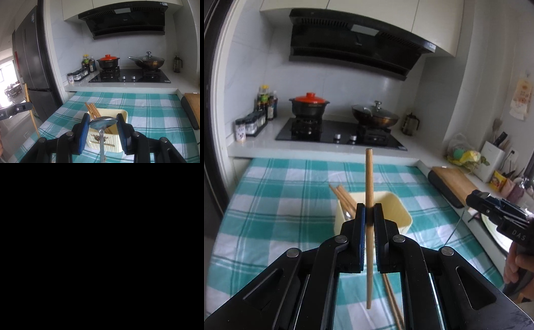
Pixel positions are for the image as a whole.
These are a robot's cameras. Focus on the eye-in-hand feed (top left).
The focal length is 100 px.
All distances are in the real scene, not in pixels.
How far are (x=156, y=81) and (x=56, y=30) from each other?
1064mm

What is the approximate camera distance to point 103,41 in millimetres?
1205

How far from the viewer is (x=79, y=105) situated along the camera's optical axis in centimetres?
66.1

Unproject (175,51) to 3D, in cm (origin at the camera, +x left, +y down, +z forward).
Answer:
(-93.6, -40.9, 86.2)

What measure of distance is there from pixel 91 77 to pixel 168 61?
98.1 cm

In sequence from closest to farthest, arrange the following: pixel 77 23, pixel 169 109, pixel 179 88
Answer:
1. pixel 169 109
2. pixel 179 88
3. pixel 77 23

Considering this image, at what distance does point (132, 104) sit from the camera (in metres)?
0.566

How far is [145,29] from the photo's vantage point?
877 mm

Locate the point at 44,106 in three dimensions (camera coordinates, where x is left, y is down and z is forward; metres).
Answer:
(0.849, 0.356, 1.211)

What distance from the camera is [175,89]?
53.5 cm

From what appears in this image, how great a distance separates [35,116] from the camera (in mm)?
1803

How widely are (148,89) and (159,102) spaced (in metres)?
0.135

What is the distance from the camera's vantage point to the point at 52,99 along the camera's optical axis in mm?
1017

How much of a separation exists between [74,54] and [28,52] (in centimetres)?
62.5

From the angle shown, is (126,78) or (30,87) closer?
(126,78)

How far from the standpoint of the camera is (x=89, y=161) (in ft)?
0.865

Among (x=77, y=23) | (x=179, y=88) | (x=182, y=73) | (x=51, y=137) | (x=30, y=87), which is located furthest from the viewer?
(x=30, y=87)

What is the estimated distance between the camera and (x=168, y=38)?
0.857m

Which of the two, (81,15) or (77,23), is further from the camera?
(77,23)

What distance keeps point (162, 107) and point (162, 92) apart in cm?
16.6

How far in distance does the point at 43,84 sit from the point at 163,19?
1.550 meters

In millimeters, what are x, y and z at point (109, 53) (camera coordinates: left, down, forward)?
(-121, -375, 1235)

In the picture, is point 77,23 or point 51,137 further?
point 77,23
